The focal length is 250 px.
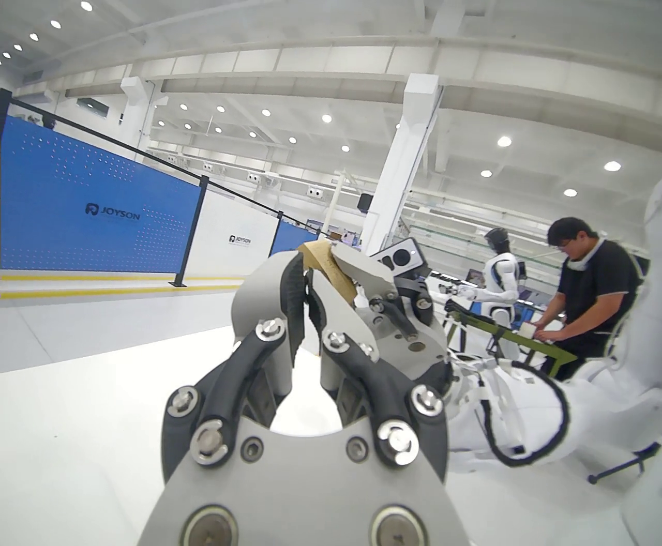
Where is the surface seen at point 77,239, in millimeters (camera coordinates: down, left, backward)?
(-261, 1662, -1654)

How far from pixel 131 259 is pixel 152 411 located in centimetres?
214.7

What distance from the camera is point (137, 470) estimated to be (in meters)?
0.279

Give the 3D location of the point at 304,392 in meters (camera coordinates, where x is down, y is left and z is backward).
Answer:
(0.261, 0.020, -0.553)

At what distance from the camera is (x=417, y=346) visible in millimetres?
177

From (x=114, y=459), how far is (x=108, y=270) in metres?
2.159

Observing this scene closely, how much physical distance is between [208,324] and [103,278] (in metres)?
0.908

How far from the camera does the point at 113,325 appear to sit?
1.496 m

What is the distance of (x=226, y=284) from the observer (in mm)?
3037

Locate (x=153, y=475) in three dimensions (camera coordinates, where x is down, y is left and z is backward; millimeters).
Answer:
(243, 195, -282)

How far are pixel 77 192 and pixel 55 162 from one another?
0.220m

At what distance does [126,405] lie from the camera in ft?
1.177

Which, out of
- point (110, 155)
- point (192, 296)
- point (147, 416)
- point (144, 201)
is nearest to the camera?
point (147, 416)

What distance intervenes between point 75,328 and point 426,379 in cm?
184.8

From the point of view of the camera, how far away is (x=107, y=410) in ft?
1.106

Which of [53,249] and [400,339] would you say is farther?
[53,249]

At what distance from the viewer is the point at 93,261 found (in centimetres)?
179.6

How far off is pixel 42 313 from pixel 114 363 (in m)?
1.496

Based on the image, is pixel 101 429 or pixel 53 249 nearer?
pixel 101 429

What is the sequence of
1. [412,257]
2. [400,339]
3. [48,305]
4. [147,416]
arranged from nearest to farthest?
[400,339], [412,257], [147,416], [48,305]

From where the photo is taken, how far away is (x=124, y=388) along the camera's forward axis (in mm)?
387

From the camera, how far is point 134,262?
6.811ft

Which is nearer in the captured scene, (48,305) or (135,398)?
(135,398)
